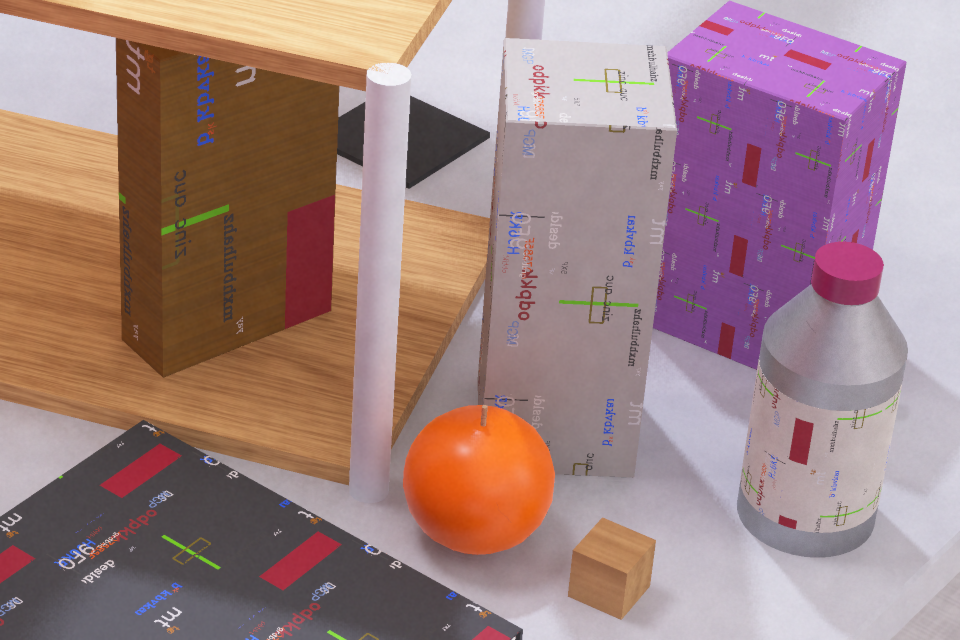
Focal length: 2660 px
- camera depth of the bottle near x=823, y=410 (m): 1.166
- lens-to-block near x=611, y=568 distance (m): 1.160
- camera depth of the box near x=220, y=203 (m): 1.241
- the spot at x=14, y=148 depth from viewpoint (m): 1.432
